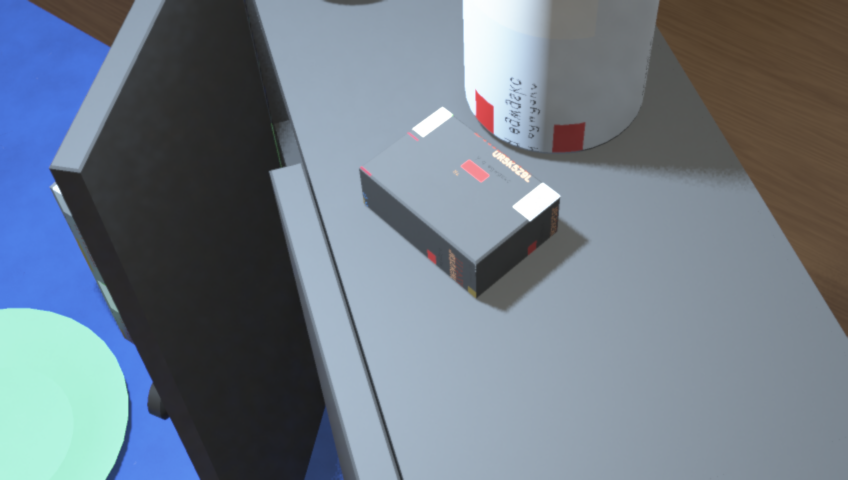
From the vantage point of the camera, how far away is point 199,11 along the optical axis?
1.863 feet

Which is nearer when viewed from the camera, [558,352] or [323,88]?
[558,352]

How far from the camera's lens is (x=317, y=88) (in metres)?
0.49

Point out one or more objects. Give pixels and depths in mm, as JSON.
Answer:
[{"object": "box", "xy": [460, 201], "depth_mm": 417}]

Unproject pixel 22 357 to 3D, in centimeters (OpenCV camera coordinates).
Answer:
(-35.7, 10.4, 101.1)

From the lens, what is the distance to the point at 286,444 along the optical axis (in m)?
0.86

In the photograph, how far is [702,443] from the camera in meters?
0.38

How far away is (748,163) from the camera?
82.58 inches

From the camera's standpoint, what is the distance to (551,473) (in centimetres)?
37.8

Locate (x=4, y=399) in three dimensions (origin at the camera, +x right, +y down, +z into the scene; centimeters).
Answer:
(-36.5, 13.9, 99.0)

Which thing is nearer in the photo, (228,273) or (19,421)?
(228,273)

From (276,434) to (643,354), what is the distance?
0.47 meters

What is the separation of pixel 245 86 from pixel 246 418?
226 millimetres

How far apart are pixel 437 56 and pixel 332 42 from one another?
48 mm

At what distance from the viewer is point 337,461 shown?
0.95 m

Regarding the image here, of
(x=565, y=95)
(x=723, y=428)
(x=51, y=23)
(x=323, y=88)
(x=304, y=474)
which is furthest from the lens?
(x=51, y=23)

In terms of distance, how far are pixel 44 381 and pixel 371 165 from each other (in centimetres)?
66.8

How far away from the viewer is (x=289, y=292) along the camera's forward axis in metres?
0.81
